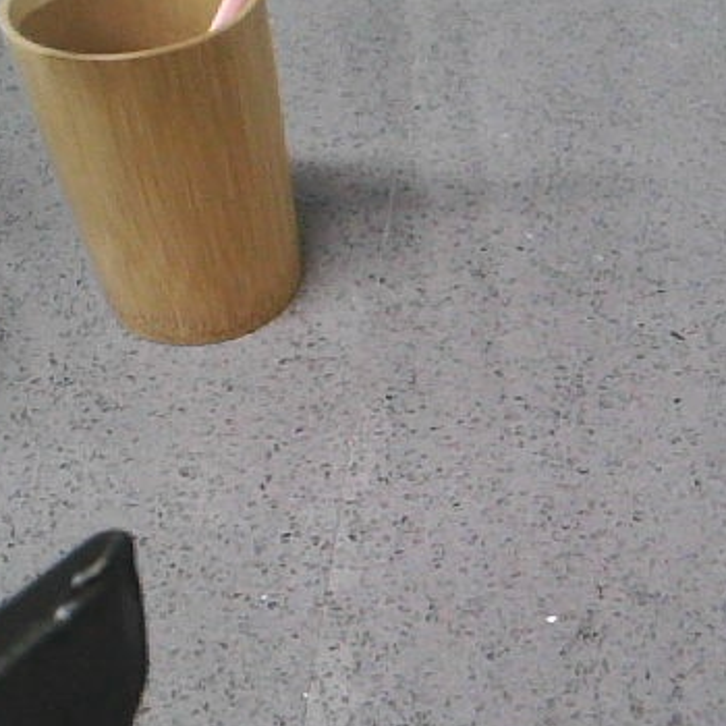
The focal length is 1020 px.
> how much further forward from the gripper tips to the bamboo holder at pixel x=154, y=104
216 millimetres.
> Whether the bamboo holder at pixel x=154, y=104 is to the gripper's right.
No.
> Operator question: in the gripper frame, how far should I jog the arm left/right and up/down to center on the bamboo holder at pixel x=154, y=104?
99 millimetres to the left; 23 millimetres up.
